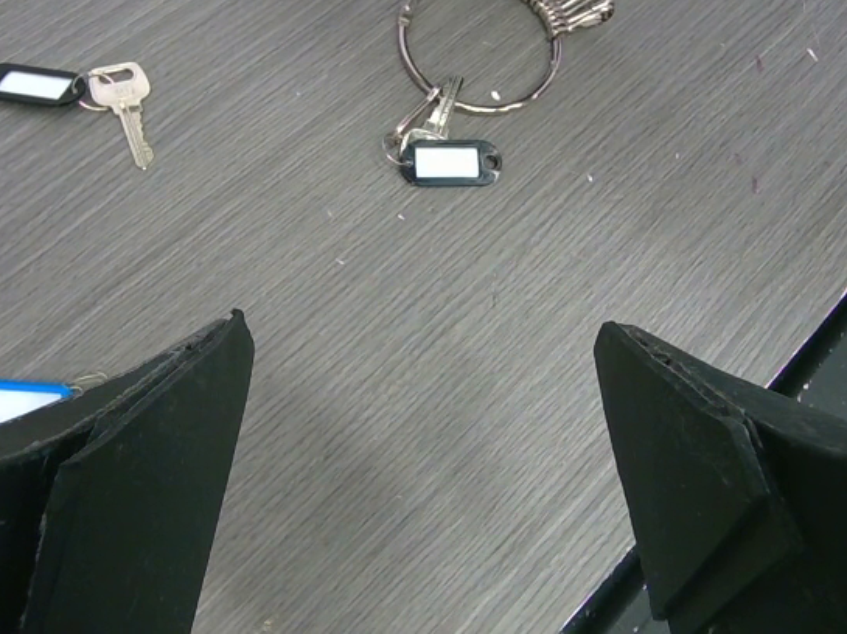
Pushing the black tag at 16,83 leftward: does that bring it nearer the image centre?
no
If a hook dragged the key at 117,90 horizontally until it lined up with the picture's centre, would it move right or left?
right
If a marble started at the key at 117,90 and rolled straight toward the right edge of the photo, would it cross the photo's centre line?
yes
